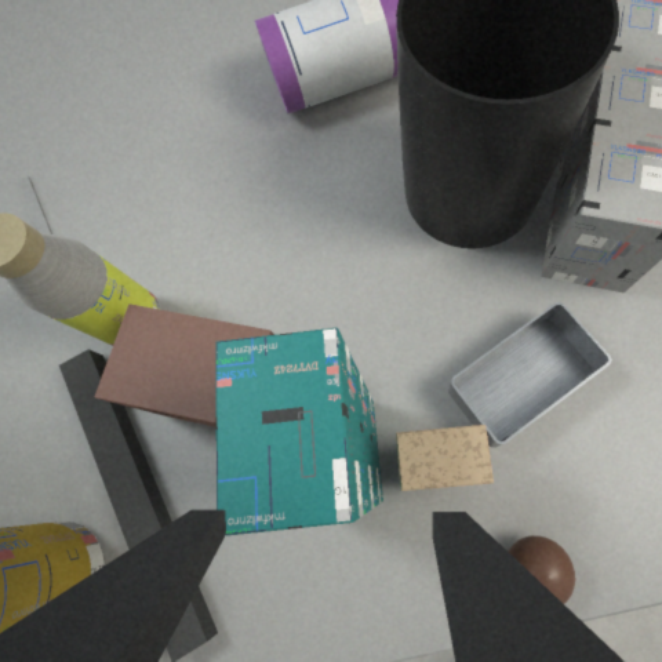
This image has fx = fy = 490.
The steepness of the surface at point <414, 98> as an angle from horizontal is 90°.
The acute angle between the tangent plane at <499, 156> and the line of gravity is 0°.
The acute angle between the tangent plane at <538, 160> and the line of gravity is 1°.
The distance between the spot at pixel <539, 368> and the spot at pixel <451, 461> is 141 mm.
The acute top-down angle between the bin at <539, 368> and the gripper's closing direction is 36°.
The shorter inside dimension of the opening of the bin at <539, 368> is 48 mm.
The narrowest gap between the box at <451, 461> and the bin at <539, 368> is 12 mm.
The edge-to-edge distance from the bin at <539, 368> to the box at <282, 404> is 52 mm.
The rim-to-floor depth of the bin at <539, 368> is 29 mm.
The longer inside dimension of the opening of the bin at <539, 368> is 88 mm.
